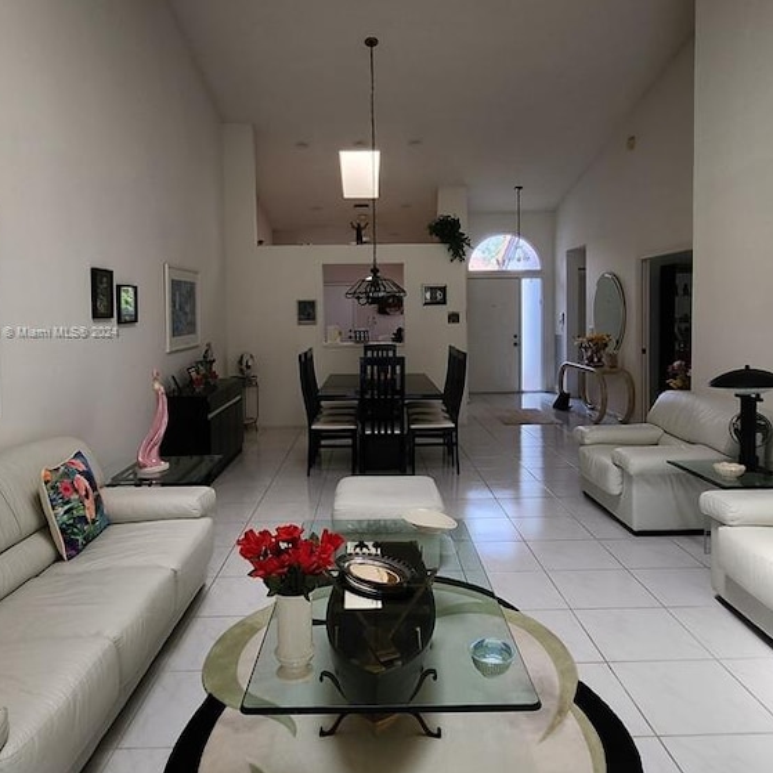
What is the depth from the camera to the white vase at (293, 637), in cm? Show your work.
Opposite edges: (293, 596), (295, 678)
Actual size parallel to the image plane ≈ 23.9 cm
Apparent size = √((295 − 293)² + (678 − 596)²) = 82 px
Focal length ≈ 650 px
Depth = focal length × actual size ÷ apparent size = 650 × 23.9 ÷ 82 = 189.5 cm
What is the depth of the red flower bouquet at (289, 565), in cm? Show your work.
Opposite edges: (236, 545), (343, 545)
Actual size parallel to the image plane ≈ 31.1 cm
Apparent size = 343 − 236 = 107 px
Depth = focal length × actual size ÷ apparent size = 650 × 31.1 ÷ 107 = 188.9 cm
